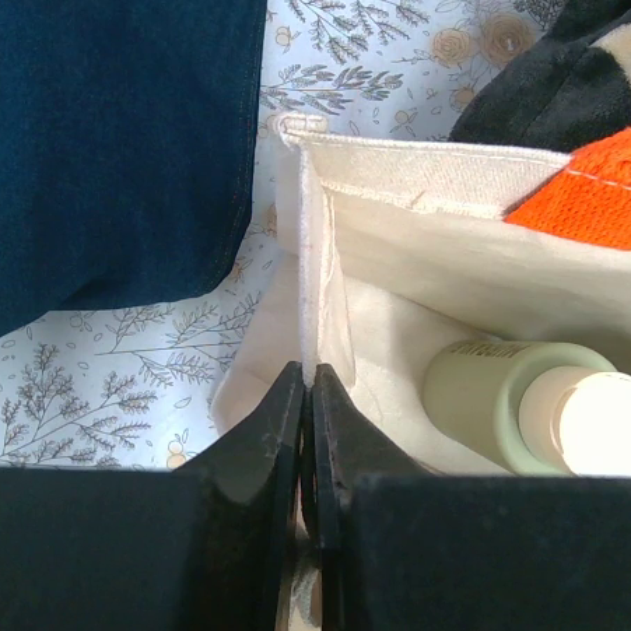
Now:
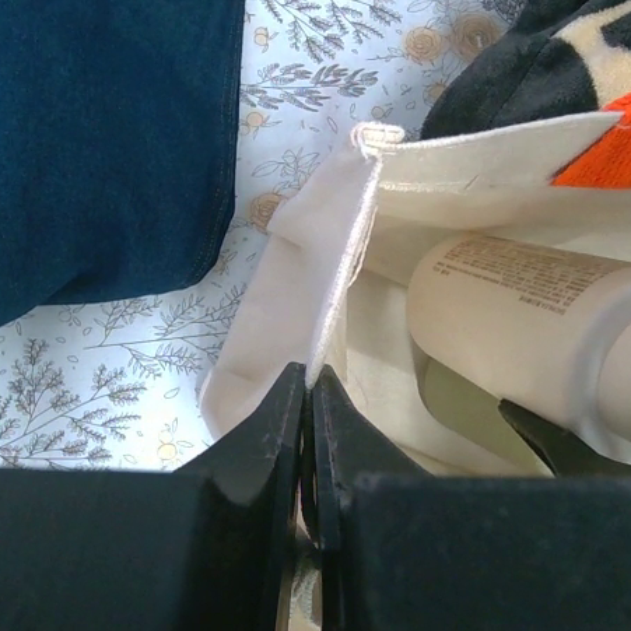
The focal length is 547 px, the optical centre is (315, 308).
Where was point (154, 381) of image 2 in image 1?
[165, 390]
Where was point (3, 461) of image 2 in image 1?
[10, 465]
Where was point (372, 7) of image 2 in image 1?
[399, 7]
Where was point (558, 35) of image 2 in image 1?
[598, 44]
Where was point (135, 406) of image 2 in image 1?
[145, 415]
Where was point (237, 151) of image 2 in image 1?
[255, 156]
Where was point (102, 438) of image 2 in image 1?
[111, 447]
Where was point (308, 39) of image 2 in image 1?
[331, 40]
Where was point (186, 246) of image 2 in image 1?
[201, 255]
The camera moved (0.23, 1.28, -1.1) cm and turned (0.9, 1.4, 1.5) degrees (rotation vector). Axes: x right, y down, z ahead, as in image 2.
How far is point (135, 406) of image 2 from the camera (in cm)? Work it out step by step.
Match in image 1: (145, 415)
Lens distortion: small
Corrected for the turn = (145, 415) rotated by (-0.9, -1.4, -1.5) degrees = (133, 429)
Disparity in y = 429 - 406 = 23 px
Pixels from centre = 429 - 308 = 121 px
Depth = (focal length * move down - pixels from centre * move ahead) / disparity = (547 * 1.28 - 121 * (-1.1)) / 23 = (700.16 - (-133.1)) / 23 = 833.26 / 23 = 36.2 cm
